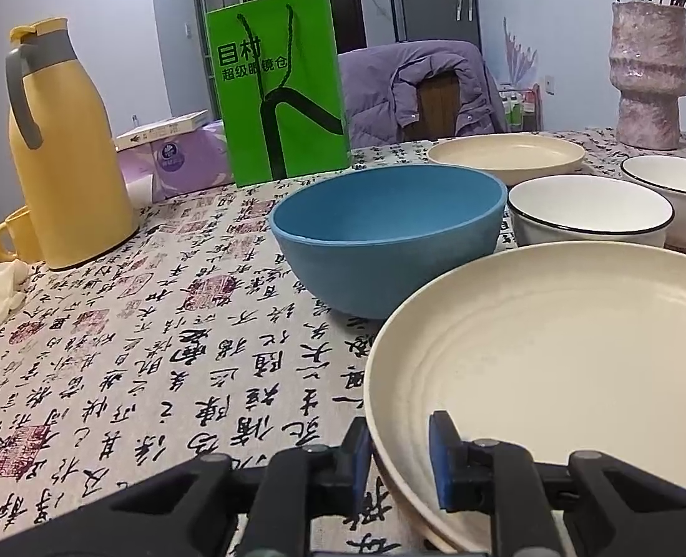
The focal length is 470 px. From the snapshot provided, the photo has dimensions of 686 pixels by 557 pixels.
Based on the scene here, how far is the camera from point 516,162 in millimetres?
596

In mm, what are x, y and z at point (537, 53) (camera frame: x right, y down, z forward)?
(898, -1113, 1930)

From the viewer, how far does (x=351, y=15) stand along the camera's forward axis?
4410mm

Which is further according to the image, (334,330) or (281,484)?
(334,330)

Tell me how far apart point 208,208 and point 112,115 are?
8.750ft

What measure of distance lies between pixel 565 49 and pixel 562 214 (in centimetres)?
174.3

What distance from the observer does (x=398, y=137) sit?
130.4 centimetres

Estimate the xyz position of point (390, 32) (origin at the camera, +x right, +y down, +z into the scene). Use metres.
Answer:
(0.430, -2.622, 4.460)

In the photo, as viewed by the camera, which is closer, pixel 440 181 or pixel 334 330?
pixel 334 330

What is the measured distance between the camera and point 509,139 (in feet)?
2.047

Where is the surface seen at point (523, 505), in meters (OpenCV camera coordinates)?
(0.030, 0.039, 0.069)

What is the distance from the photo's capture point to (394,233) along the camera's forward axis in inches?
14.34

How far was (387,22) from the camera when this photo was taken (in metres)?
4.417

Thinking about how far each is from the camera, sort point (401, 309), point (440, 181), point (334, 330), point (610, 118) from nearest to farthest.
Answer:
point (401, 309), point (334, 330), point (440, 181), point (610, 118)

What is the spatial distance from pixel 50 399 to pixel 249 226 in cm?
29.6

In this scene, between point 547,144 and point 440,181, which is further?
point 547,144

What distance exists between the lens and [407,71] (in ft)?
4.136

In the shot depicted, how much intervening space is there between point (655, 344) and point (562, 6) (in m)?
1.934

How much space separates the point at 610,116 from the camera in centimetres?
138.1

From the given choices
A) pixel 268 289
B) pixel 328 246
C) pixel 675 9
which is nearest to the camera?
pixel 328 246

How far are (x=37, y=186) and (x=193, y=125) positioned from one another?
269 mm

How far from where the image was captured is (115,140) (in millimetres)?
670

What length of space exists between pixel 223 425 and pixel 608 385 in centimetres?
19.6
